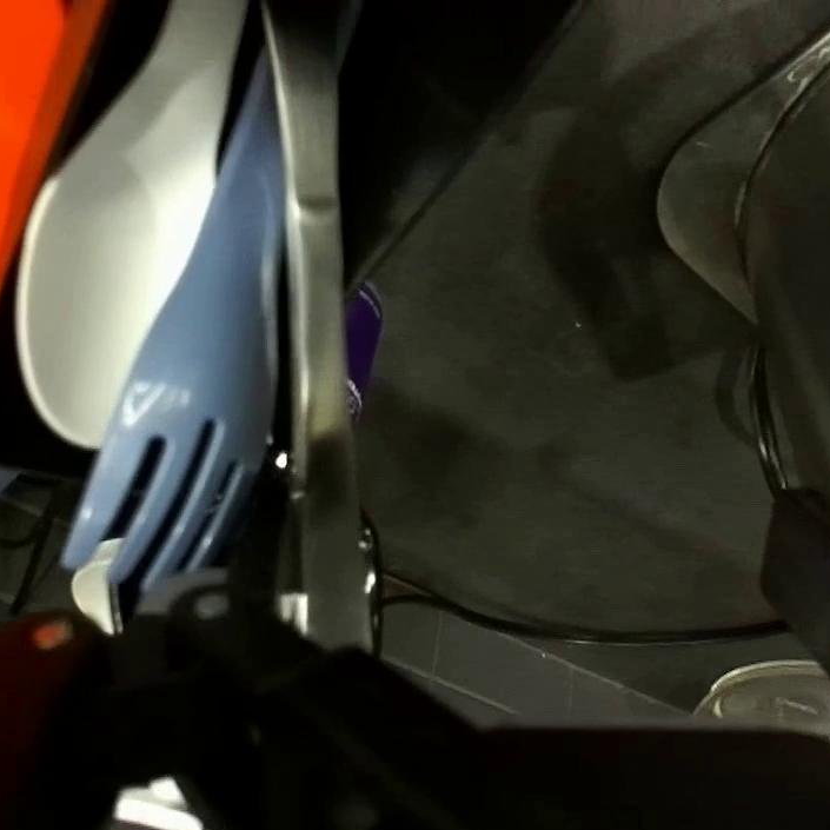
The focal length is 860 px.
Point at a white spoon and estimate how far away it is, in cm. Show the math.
Position in the image: (120, 207)
Edges: (57, 173), (196, 239)
Apparent span = √((196 − 57)² + (239 − 173)²) = 154 px
Physical span ≈ 2.5 cm
Distance = focal length × physical span / apparent span = 860 × 2.5 / 154 = 14.0 cm
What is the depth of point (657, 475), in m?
0.408
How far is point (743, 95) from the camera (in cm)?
26.6
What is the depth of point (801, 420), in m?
0.219
